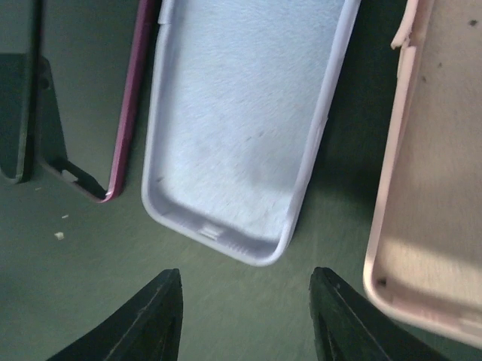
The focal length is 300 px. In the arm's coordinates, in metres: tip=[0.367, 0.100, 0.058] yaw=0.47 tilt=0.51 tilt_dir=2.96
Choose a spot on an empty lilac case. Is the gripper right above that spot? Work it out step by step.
Empty lilac case: pixel (241, 113)
Going straight down, the gripper lands at: (278, 247)
Gap right in the picture ~ -0.017 m
Gap up in the picture ~ 0.058 m
Picture right, in the arm's axes = (cos(yaw), sin(yaw)) = (cos(0.47), sin(0.47)) = (0.892, 0.453)
Picture up, in the arm's axes = (-sin(yaw), cos(yaw)) = (-0.453, 0.892)
Move = gap right * picture right + gap up * picture up = -0.017 * (0.892, 0.453) + 0.058 * (-0.453, 0.892) = (-0.041, 0.044) m
New position = tip + move = (0.367, 0.100) + (-0.041, 0.044) = (0.326, 0.144) m
Distance to move = sqrt((-0.041)**2 + 0.044**2) = 0.060 m
Lined up (within 0.02 m)? 0.060 >= 0.02, so no
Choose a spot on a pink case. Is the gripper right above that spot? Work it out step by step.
Pink case: pixel (437, 173)
Going straight down, the gripper lands at: (278, 247)
Gap right in the picture ~ 0.056 m
Gap up in the picture ~ 0.035 m
Picture right, in the arm's axes = (cos(yaw), sin(yaw)) = (cos(0.47), sin(0.47)) = (0.892, 0.453)
Picture up, in the arm's axes = (-sin(yaw), cos(yaw)) = (-0.453, 0.892)
Move = gap right * picture right + gap up * picture up = 0.056 * (0.892, 0.453) + 0.035 * (-0.453, 0.892) = (0.034, 0.057) m
New position = tip + move = (0.367, 0.100) + (0.034, 0.057) = (0.401, 0.157) m
Distance to move = sqrt(0.034**2 + 0.057**2) = 0.066 m
Lined up (within 0.02 m)? 0.066 >= 0.02, so no
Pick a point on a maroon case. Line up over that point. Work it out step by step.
Maroon case: pixel (91, 83)
Going straight down, the gripper lands at: (278, 247)
Gap right in the picture ~ -0.102 m
Gap up in the picture ~ 0.077 m
Picture right, in the arm's axes = (cos(yaw), sin(yaw)) = (cos(0.47), sin(0.47)) = (0.892, 0.453)
Picture up, in the arm's axes = (-sin(yaw), cos(yaw)) = (-0.453, 0.892)
Move = gap right * picture right + gap up * picture up = -0.102 * (0.892, 0.453) + 0.077 * (-0.453, 0.892) = (-0.126, 0.022) m
New position = tip + move = (0.367, 0.100) + (-0.126, 0.022) = (0.241, 0.122) m
Distance to move = sqrt((-0.126)**2 + 0.022**2) = 0.128 m
Already lined up (within 0.02 m)? 0.128 >= 0.02, so no
